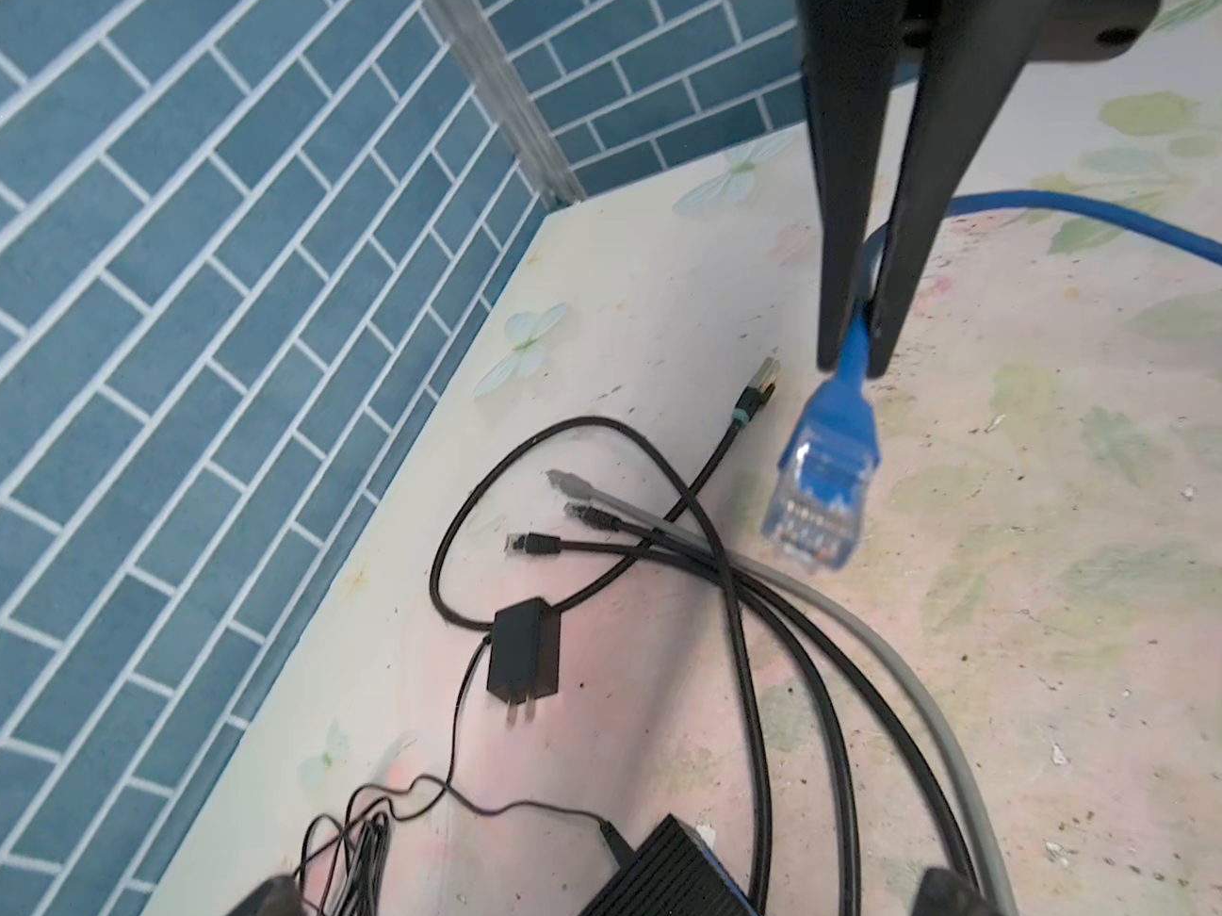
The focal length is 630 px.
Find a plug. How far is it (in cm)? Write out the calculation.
Position in the image: (824, 474)
Endpoints: (798, 423), (878, 444)
Size in the image = sqrt((878 - 798)^2 + (444 - 423)^2) = 83 px
Real size: about 1.3 cm
Distance from the camera = focal length * real size / size in the image = 630 * 1.3 / 83 = 9.9 cm
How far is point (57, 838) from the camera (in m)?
0.449
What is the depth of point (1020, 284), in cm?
34.3
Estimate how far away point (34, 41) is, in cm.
41.4
